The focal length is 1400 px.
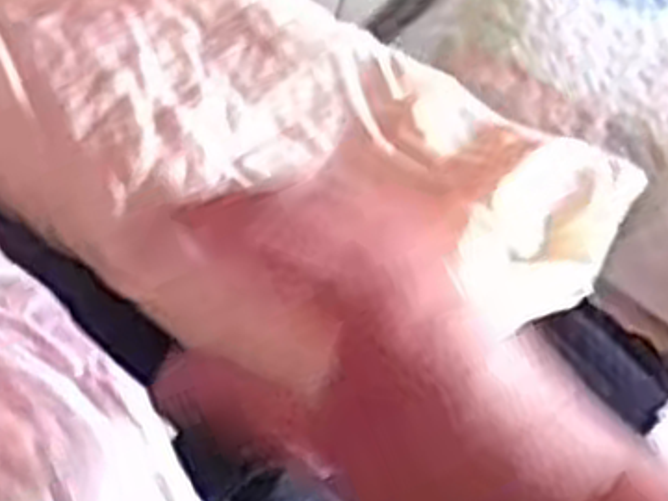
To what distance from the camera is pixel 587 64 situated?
116.5 cm

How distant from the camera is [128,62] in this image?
548 mm

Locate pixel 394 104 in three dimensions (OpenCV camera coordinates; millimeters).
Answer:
(23, -58, 581)

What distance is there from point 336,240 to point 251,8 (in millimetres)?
211

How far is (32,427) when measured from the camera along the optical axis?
1.404ft

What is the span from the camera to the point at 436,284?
38.1 cm

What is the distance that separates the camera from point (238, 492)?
0.46 meters

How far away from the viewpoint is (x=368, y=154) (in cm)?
55.7

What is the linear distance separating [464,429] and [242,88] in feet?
0.77

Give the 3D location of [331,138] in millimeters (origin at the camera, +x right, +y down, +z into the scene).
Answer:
(-2, -44, 564)

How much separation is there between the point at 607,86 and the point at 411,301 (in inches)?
32.01

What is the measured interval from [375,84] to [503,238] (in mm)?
99

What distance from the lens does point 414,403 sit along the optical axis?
0.37m

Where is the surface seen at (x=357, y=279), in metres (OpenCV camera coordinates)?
(0.006, 0.008, 0.378)

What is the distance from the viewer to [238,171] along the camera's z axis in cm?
53.1

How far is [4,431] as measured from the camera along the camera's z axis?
42.4cm

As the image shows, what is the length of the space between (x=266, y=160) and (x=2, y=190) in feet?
0.33
